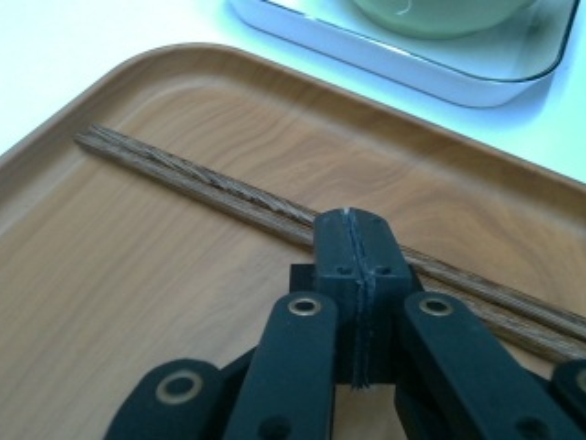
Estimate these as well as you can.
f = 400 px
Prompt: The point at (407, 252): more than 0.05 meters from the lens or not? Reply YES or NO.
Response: YES.

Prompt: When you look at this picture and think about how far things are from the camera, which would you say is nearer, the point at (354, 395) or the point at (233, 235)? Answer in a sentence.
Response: Of the point at (354, 395) and the point at (233, 235), the shallower in depth is the point at (354, 395).

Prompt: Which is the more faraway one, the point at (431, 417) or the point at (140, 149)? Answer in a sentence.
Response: Of the point at (431, 417) and the point at (140, 149), the camera is farther from the point at (140, 149).

